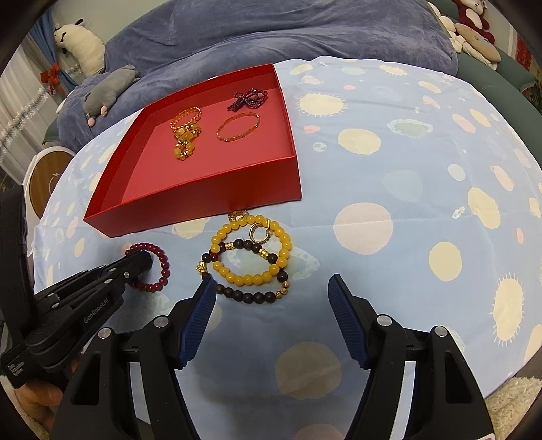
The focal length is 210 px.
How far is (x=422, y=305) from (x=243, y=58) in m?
0.926

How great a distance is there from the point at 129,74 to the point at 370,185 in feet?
4.844

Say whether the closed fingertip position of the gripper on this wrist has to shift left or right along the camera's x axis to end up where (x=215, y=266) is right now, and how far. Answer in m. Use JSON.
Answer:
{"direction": "left", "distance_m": 0.045}

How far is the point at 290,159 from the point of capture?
0.135m

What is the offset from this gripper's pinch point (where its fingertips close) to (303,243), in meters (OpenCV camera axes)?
(0.023, -0.024, 0.031)

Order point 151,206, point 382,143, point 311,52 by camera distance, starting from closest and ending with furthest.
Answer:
1. point 151,206
2. point 382,143
3. point 311,52

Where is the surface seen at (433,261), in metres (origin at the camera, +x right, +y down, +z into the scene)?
(0.127, 0.026, 0.128)

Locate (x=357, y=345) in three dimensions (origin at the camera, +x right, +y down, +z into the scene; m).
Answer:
(0.034, 0.047, 0.070)

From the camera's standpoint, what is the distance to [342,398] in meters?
0.100

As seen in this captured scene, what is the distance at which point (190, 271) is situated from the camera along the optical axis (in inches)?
6.63

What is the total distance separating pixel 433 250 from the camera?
132 millimetres

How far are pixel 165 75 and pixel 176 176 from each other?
0.919m

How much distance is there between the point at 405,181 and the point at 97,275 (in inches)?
11.77

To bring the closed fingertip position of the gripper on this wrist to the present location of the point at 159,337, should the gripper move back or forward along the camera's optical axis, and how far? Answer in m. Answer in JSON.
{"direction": "back", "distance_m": 0.066}

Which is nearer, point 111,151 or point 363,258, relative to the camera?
point 363,258

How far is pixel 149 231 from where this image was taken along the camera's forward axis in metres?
0.200

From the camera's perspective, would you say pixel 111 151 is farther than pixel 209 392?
Yes

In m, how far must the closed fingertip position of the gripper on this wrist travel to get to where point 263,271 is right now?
0.021

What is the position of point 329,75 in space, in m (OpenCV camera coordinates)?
(0.100, -0.266, 0.287)

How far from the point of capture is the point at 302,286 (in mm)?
145

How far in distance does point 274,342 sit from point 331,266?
0.068 meters

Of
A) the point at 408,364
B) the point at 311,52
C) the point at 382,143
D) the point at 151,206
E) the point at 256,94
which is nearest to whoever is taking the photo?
the point at 408,364

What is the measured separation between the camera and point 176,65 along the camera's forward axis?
77.9 cm

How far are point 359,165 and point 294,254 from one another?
107mm

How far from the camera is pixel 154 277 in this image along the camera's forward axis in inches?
6.80

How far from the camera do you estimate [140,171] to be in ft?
0.848
